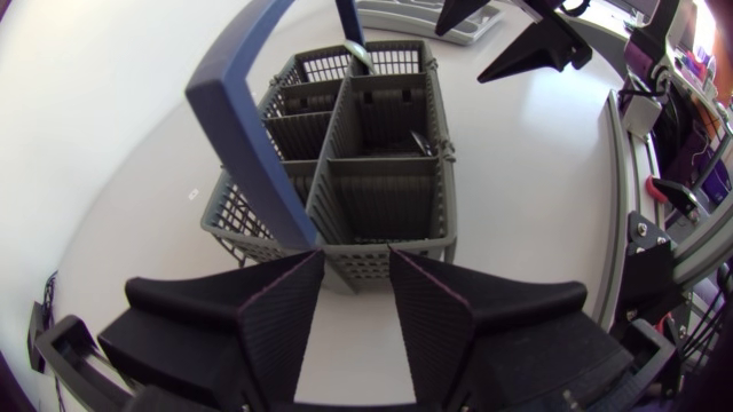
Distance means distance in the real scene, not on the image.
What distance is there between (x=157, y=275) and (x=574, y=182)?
550 mm

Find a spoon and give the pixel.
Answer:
(357,52)

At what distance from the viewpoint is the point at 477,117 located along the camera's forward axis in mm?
316

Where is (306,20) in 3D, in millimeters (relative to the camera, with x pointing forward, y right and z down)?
(720, -163, -551)

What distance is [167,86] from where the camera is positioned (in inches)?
20.26

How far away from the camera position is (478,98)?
1.110ft

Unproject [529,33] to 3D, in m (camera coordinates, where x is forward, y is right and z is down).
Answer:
(0.140, 0.134, -0.118)

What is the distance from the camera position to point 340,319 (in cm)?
20.7

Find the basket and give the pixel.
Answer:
(384, 200)

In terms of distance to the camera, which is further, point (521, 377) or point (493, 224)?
point (493, 224)

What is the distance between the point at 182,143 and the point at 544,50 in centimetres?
57.1

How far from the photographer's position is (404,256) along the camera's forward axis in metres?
0.09

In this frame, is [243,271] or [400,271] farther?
[400,271]

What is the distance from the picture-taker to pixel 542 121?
29.2cm

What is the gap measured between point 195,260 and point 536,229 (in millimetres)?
388

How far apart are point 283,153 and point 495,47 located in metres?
0.47

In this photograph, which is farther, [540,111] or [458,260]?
[540,111]

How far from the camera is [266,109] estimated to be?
244 millimetres

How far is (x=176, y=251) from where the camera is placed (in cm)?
28.2
